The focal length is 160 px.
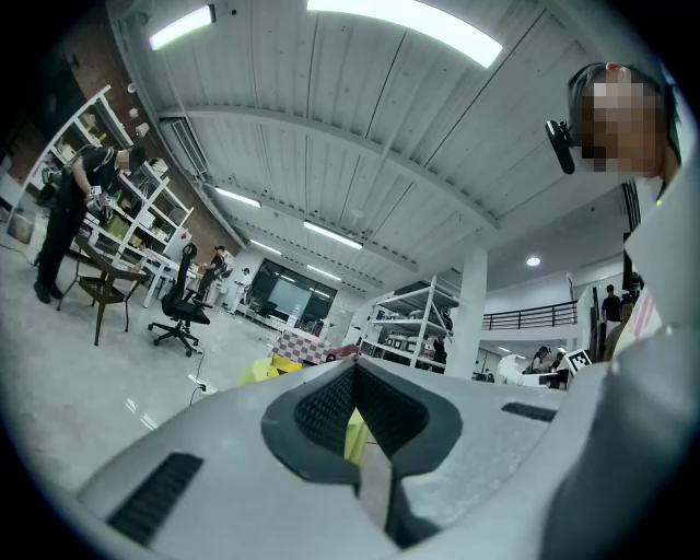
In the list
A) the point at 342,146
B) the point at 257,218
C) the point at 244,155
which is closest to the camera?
the point at 342,146

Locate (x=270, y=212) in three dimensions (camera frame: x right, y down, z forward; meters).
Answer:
(-2.223, -1.795, 4.057)

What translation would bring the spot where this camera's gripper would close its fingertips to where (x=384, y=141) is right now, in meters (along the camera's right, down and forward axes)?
(0.366, -1.658, 1.480)

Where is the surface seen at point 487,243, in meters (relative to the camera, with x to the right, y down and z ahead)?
(2.003, -0.525, 2.032)

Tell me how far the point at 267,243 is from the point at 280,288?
1.721 m

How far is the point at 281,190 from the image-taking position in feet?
10.119

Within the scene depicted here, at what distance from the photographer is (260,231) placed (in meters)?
5.319

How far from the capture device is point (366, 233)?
3.479m

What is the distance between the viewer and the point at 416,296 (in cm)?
252.4

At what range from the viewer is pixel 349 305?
20.415ft

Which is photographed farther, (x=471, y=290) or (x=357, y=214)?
(x=357, y=214)

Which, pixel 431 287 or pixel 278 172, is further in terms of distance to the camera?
pixel 278 172

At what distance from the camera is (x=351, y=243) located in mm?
3269

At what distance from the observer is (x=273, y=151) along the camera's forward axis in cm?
216.7

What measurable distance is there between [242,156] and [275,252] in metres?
3.721

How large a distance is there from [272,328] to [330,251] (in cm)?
366.7

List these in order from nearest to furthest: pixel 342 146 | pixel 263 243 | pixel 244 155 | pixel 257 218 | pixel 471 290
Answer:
1. pixel 342 146
2. pixel 471 290
3. pixel 244 155
4. pixel 257 218
5. pixel 263 243

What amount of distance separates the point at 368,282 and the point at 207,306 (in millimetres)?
4736

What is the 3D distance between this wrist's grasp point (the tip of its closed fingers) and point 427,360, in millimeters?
2162

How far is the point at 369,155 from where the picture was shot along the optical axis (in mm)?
1644

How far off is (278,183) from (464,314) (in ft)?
12.893

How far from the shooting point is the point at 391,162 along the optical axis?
5.358 ft

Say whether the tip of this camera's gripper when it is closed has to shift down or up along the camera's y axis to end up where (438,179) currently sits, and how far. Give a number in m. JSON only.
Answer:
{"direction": "up", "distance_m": 1.260}

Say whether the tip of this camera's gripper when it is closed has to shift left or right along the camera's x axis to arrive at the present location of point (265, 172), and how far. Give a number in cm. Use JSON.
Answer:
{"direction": "left", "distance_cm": 170.4}

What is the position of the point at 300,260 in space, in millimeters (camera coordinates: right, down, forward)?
(-1902, -647, 5845)

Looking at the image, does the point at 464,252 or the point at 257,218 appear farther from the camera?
the point at 257,218

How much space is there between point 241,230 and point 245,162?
352.4 centimetres
